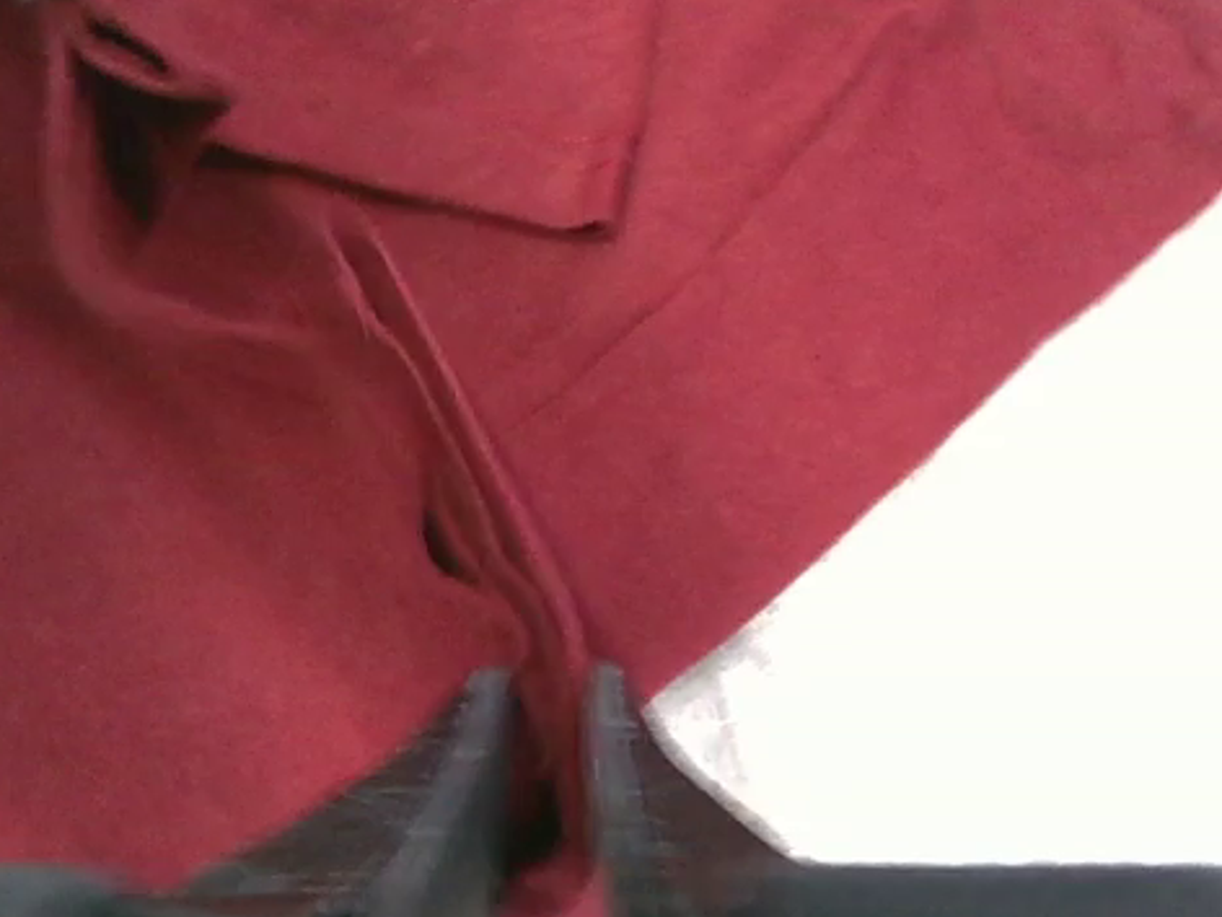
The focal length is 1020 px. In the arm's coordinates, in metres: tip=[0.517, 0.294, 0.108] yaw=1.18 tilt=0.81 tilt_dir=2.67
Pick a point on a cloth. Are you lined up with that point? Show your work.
Cloth: at (265, 345)
Going straight down, the gripper lands at: (532, 632)
Error right in the picture ~ -0.056 m
Error up in the picture ~ 0.060 m
Picture right, in the arm's axes = (cos(yaw), sin(yaw)) = (cos(1.18), sin(1.18)) = (0.381, 0.925)
Picture up, in the arm's axes = (-sin(yaw), cos(yaw)) = (-0.925, 0.381)
Move = error right * picture right + error up * picture up = -0.056 * (0.381, 0.925) + 0.060 * (-0.925, 0.381) = (-0.077, -0.029) m
Goal = tip + move = (0.517, 0.294) + (-0.077, -0.029) = (0.440, 0.265) m
Distance to move = sqrt((-0.077)**2 + (-0.029)**2) = 0.082 m
Lined up (within 0.02 m)? 0.082 >= 0.02, so no
